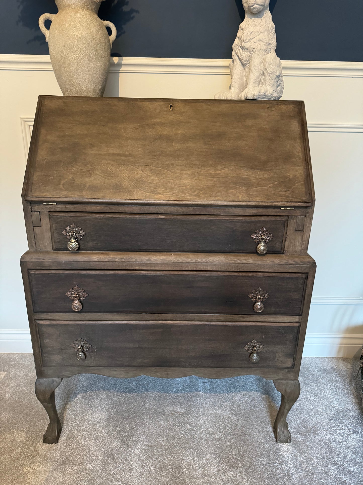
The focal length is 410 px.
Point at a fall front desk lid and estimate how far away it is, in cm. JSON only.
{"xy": [168, 152], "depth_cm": 116.0}
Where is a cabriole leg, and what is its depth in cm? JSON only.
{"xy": [49, 407], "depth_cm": 128.7}
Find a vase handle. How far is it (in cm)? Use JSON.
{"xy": [43, 26], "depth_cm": 130.4}
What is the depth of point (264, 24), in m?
1.30
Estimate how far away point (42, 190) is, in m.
1.10
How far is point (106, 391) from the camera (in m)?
1.53
